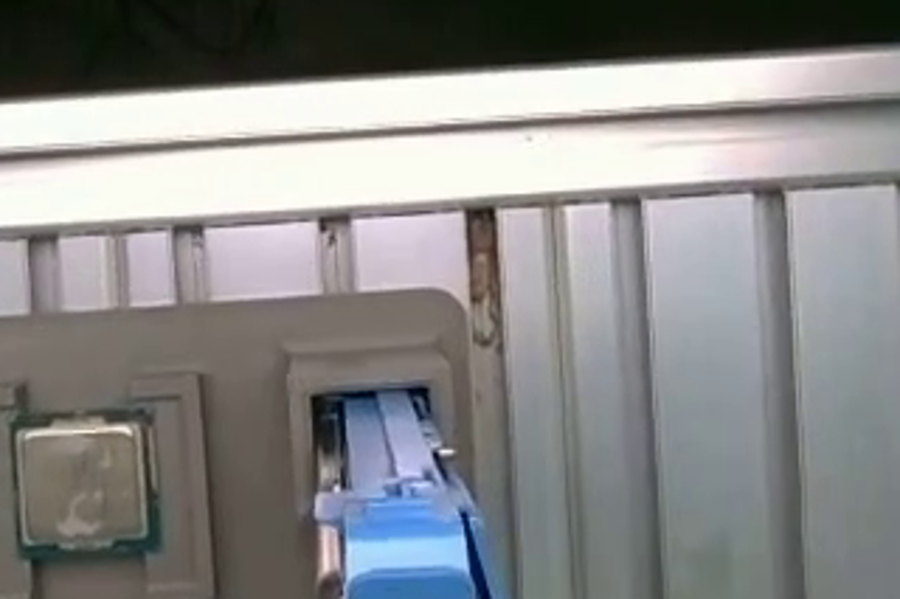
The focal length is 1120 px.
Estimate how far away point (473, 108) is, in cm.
30.3
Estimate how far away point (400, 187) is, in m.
0.30
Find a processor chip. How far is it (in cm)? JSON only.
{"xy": [82, 462], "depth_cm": 28.3}
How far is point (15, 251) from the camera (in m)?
0.30
